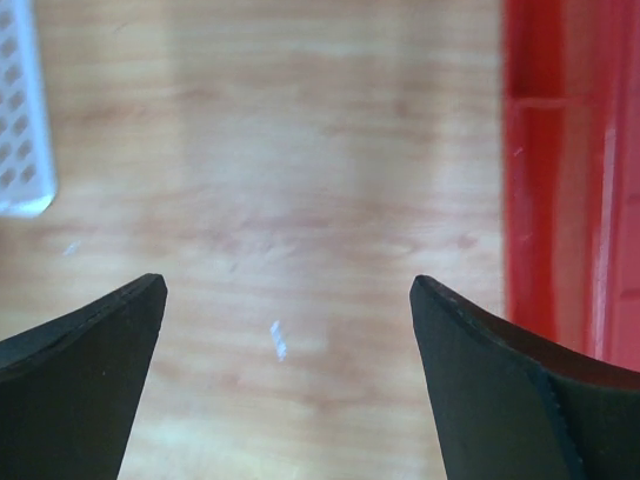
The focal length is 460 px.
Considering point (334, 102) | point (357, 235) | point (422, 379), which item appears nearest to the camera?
point (334, 102)

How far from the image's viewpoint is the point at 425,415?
0.303m

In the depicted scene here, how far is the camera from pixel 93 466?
101 mm

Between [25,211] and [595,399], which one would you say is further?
[25,211]

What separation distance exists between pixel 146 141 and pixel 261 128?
7.4cm

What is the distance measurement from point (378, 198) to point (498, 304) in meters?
0.094

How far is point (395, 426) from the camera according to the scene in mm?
309

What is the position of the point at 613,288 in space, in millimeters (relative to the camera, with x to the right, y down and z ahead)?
(161, 27, 255)

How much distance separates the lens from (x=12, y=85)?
10.21 inches

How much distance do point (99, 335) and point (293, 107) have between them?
0.184 metres

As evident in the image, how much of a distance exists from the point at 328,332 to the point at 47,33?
25.2 cm

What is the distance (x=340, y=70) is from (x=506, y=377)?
0.659 feet

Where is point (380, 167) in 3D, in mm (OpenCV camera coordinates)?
(34, -41, 258)

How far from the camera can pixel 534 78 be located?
0.231m

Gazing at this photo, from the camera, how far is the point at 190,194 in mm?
282

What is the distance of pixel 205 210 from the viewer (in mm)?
284

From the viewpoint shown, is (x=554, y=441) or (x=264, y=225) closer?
(x=554, y=441)

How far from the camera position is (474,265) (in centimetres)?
26.7

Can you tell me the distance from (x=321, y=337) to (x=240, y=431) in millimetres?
102

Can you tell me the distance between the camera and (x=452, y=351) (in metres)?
0.112

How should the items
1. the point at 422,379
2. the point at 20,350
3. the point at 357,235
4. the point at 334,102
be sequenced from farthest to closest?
the point at 422,379
the point at 357,235
the point at 334,102
the point at 20,350

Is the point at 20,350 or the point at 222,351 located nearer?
the point at 20,350

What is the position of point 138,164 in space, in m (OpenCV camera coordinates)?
(-0.114, -0.048, 0.281)
